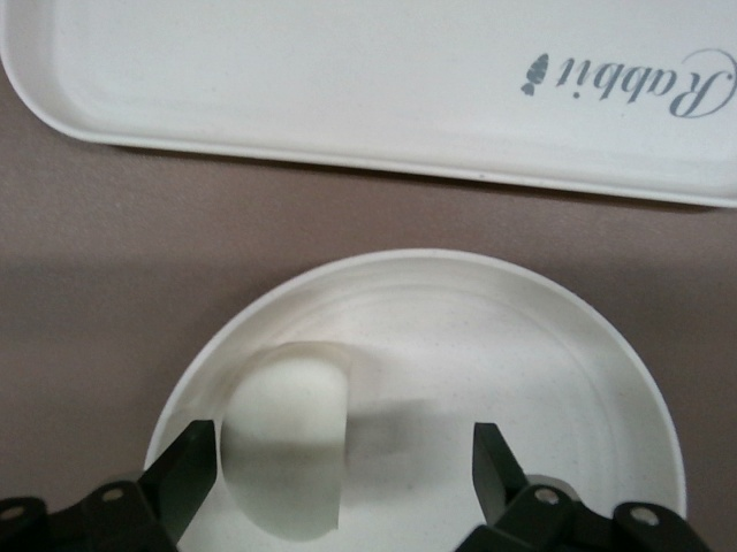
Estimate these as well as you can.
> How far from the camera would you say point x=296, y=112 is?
It's 0.167 meters away.
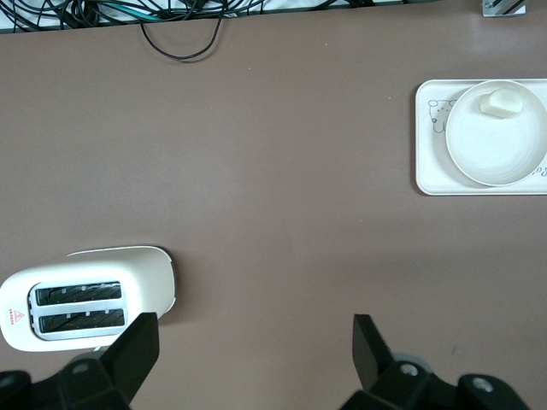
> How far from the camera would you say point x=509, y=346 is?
It's 0.648 meters away.
